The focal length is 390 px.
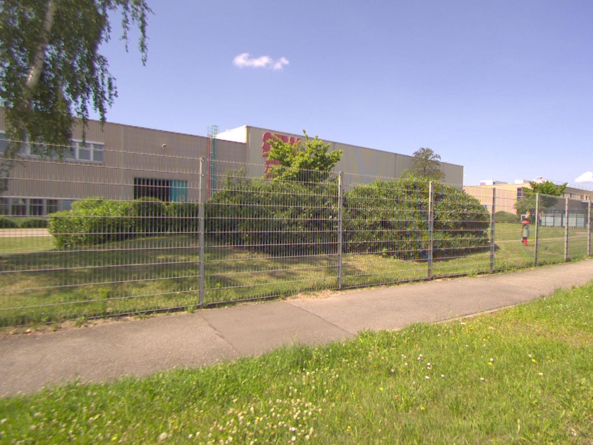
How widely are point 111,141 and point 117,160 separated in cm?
187

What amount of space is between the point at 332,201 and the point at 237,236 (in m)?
2.86

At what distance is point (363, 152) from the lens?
63.8 m

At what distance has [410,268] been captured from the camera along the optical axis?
30.7 feet

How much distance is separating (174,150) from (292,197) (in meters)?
38.4

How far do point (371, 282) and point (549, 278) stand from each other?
15.3 feet

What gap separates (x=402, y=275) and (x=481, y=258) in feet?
14.1

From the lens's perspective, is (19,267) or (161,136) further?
(161,136)

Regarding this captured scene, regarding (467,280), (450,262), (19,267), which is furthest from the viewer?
(450,262)

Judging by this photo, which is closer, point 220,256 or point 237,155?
point 220,256

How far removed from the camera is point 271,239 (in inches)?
344

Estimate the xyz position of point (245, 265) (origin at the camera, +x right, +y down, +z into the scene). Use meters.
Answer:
(-1.02, 0.83, 7.98)

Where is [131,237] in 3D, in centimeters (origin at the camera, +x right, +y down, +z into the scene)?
(-414, 36, 1023)

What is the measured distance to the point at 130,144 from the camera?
42.2 metres

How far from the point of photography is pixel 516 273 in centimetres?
966

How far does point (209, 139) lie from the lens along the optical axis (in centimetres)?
4724

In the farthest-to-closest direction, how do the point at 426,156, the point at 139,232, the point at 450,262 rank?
the point at 426,156
the point at 450,262
the point at 139,232

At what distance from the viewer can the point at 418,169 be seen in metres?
73.2

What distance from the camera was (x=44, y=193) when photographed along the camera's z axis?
37772mm

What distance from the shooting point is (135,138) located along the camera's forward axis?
42.5 metres

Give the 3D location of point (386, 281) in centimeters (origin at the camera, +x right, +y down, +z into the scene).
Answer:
(185, 115, 790)

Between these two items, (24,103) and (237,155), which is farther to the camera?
(237,155)

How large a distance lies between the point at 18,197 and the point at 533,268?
40.7 meters
